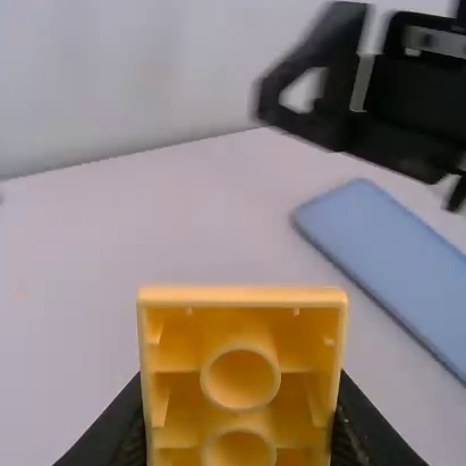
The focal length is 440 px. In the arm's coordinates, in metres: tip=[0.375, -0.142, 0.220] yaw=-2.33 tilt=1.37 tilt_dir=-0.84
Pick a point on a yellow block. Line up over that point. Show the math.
Yellow block: at (240, 408)
Going straight down, the gripper lands at: (238, 390)
Offset right in the image ≈ -0.005 m
Offset up in the image ≈ -0.012 m
Image right, in the arm's axes = (cos(yaw), sin(yaw)) = (cos(-2.33), sin(-2.33)) = (-0.688, -0.725)
Image up, in the arm's axes = (-sin(yaw), cos(yaw)) = (0.725, -0.688)
Move = offset right * image right + offset up * image up = -0.005 * (-0.688, -0.725) + (-0.012) * (0.725, -0.688) = (-0.005, 0.012) m
New position = tip + move = (0.375, -0.142) + (-0.005, 0.012) = (0.370, -0.130) m
Length of the move = sqrt((-0.005)^2 + 0.012^2) = 0.013 m
Already lined up (within 0.02 m)? 0.013 < 0.02, so yes
